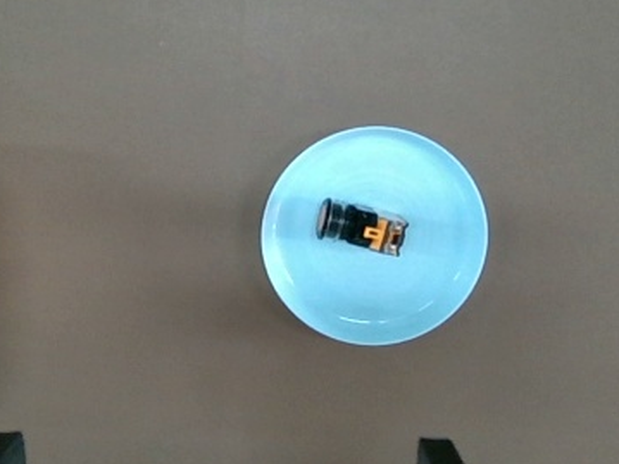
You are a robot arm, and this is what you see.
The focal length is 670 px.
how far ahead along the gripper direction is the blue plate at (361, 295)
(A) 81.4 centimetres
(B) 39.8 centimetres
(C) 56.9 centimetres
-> (B)
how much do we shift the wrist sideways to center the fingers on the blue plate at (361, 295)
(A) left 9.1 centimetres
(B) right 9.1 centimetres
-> (B)
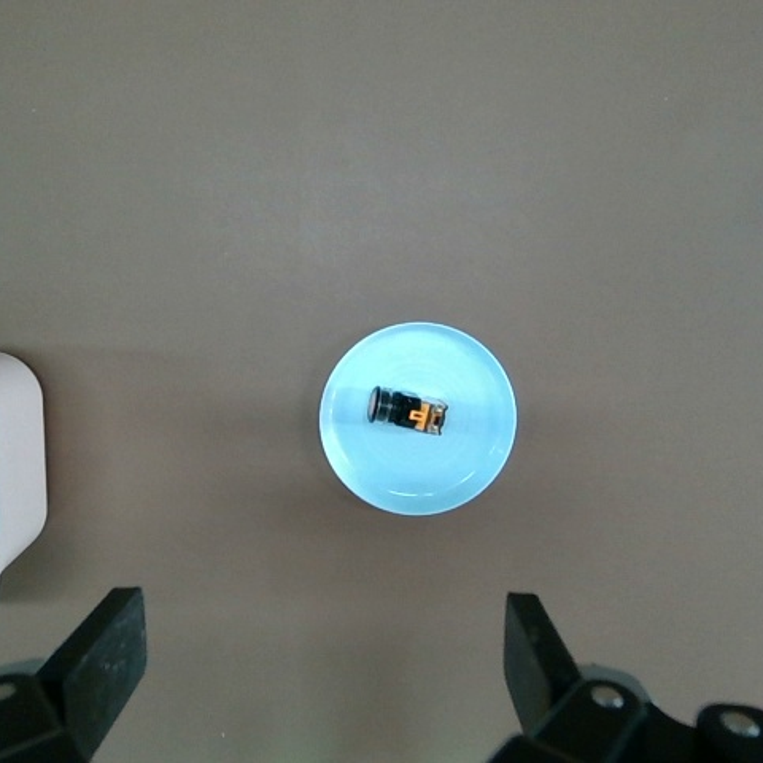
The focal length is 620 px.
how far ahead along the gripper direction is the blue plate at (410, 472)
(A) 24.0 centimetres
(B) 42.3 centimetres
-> (B)
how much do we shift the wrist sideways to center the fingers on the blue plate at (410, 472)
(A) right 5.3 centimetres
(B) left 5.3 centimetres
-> (A)
